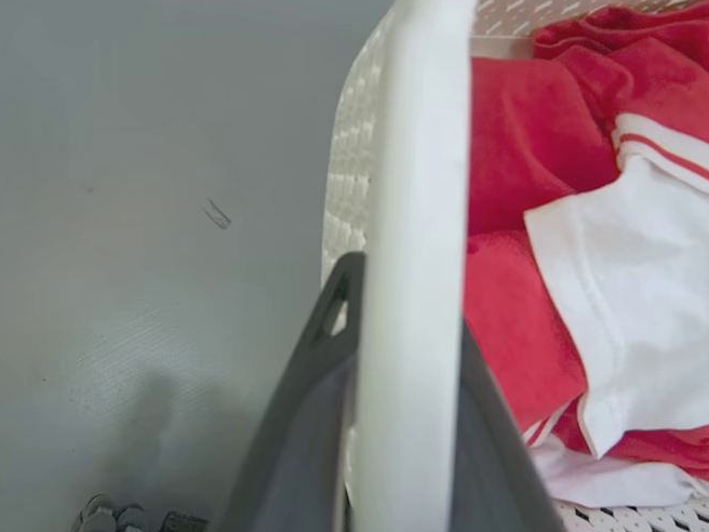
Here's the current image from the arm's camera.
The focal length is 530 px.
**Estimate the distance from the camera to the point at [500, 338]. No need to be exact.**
17 centimetres

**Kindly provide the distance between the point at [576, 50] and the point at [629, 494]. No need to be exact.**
17 centimetres

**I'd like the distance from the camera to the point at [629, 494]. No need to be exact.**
20 centimetres

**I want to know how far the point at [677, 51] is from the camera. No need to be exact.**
18 centimetres

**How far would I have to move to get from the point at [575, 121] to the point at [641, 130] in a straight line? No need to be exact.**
2 centimetres

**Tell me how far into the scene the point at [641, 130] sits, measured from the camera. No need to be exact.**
16 centimetres

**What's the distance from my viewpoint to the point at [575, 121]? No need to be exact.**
16 centimetres

